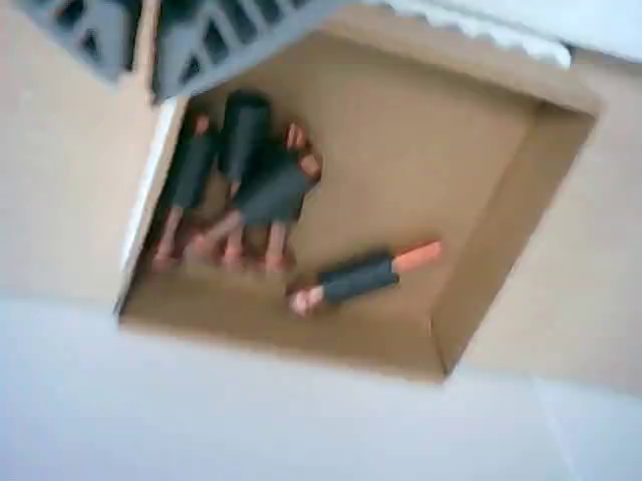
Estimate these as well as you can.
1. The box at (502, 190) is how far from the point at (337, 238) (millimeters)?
A straight line from the point at (337, 238) to the box at (502, 190) would be 119 mm long.
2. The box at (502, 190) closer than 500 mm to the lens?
Yes.
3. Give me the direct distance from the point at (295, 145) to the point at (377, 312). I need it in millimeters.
The Euclidean distance from the point at (295, 145) to the point at (377, 312) measures 163 mm.
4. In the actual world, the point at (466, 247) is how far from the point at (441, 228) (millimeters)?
The actual distance between the point at (466, 247) and the point at (441, 228) is close to 26 mm.
